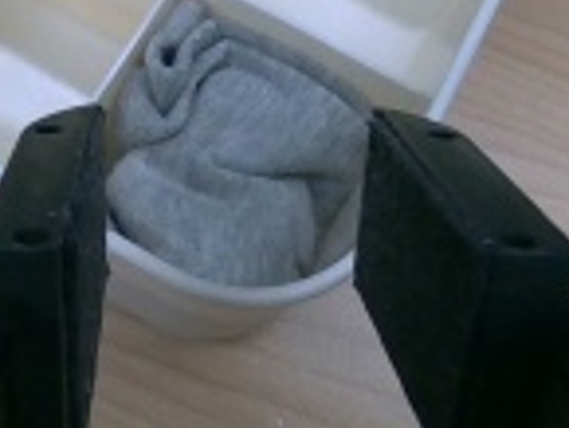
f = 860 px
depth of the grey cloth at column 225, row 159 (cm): 18
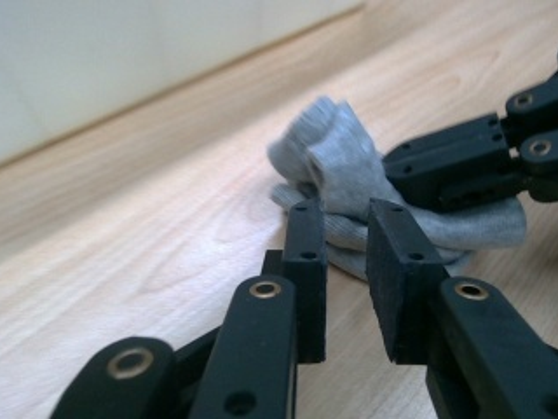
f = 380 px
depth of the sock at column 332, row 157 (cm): 10
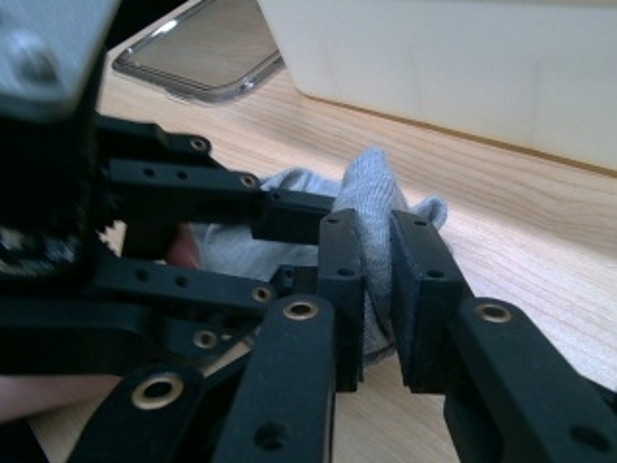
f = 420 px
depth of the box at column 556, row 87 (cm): 15
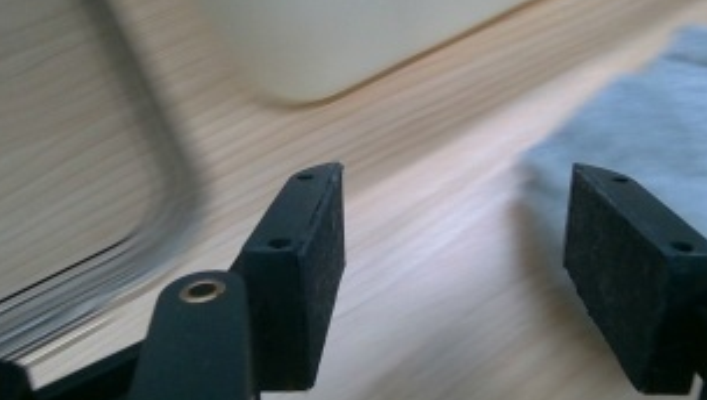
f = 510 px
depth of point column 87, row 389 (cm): 7
